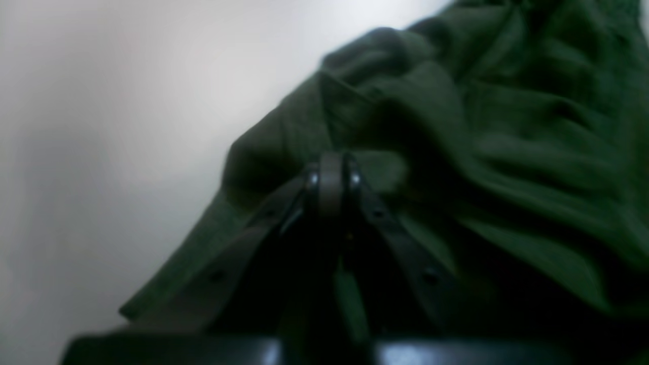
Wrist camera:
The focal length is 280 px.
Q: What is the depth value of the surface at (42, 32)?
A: 17.9 cm.
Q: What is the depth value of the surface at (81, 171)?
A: 16.2 cm.
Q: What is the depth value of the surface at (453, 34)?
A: 15.9 cm.
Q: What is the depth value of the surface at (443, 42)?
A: 16.2 cm.
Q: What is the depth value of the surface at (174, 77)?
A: 17.3 cm.
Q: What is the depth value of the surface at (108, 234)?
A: 15.5 cm.
